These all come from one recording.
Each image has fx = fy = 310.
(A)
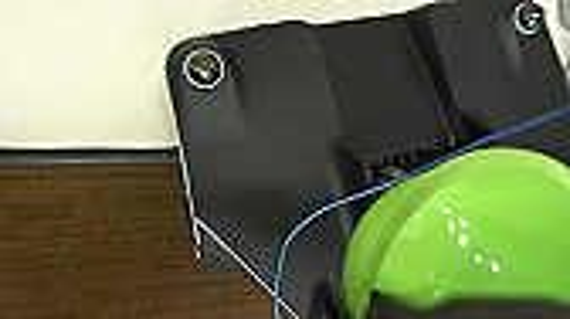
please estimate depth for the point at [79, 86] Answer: approximately 25.9 in
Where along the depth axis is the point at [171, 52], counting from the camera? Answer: approximately 16.3 in
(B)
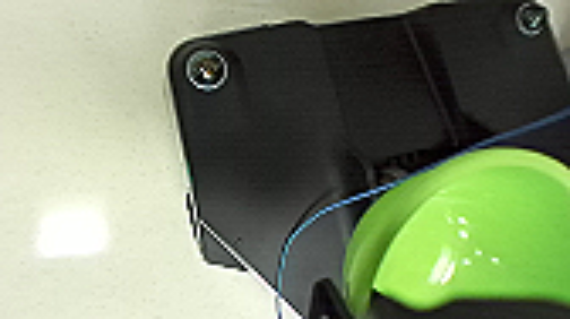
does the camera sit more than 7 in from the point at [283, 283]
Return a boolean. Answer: true
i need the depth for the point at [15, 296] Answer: approximately 25.4 in
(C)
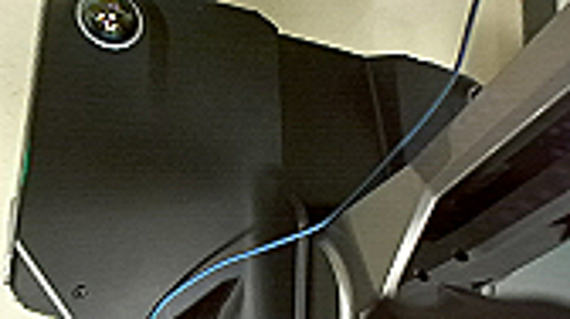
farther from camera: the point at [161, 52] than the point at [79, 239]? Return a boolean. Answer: true
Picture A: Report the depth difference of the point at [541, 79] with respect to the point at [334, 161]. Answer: approximately 4.0 in
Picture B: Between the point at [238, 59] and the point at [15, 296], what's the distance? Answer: approximately 27.3 in
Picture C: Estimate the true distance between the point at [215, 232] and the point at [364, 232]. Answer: approximately 5.5 in
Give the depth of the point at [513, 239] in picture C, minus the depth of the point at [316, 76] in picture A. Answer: -9.6 in
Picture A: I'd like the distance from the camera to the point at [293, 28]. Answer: approximately 17.6 in
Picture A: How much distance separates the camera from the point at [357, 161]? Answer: approximately 16.2 in
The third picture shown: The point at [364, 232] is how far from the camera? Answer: approximately 11.1 in
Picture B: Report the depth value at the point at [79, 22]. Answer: approximately 26.7 in
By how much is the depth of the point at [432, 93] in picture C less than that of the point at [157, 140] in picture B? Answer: 8.7 in
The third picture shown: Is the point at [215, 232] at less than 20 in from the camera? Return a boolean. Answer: true
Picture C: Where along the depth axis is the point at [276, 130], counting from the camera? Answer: approximately 13.2 in
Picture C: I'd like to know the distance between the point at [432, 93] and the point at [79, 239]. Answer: approximately 19.0 in
